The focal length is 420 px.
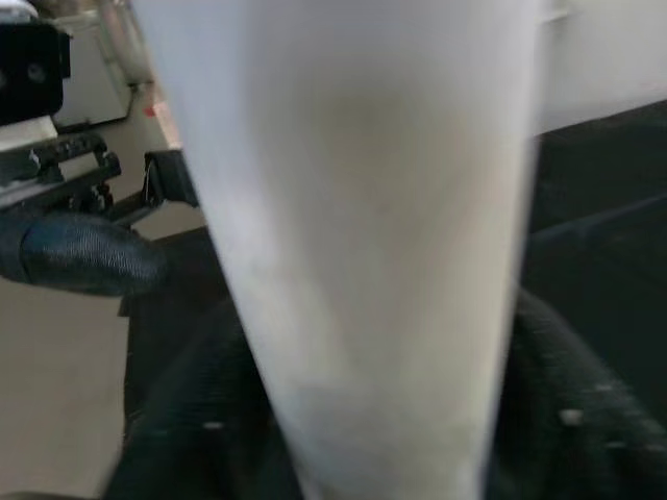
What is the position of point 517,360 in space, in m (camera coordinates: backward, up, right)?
(-0.065, -0.018, 0.028)

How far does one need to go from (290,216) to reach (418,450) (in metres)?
0.039

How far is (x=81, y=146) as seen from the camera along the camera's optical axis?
189mm

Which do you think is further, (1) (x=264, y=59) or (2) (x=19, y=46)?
(2) (x=19, y=46)

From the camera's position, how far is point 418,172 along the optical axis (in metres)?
0.053

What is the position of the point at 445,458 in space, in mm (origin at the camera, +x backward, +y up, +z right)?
(-63, -32, 17)

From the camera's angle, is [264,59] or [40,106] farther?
[40,106]

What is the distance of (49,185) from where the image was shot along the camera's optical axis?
17.3cm

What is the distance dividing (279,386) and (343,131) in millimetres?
38

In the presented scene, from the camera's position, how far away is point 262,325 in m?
0.060

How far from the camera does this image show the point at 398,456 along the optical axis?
6.2 centimetres

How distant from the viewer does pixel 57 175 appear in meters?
0.178

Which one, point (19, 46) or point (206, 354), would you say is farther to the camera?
point (19, 46)

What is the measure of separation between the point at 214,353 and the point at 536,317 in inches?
2.04

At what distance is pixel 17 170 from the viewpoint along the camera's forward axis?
0.170 m

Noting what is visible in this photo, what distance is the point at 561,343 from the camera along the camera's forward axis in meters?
0.065

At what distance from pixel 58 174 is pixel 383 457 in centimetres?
18.1

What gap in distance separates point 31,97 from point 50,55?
0.065 ft

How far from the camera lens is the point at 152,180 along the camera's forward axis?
22.3cm

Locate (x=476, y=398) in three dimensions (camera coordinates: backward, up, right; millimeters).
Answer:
(-62, -23, 21)
